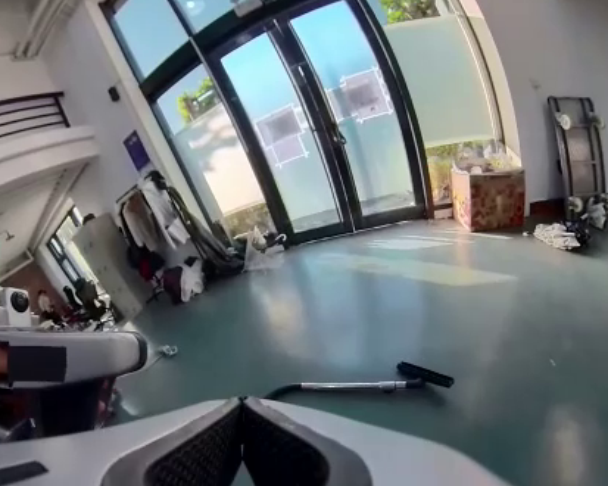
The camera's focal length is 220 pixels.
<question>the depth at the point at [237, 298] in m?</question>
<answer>1.99 m</answer>
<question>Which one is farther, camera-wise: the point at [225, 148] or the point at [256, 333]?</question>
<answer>The point at [225, 148]</answer>
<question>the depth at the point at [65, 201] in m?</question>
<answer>2.85 m</answer>
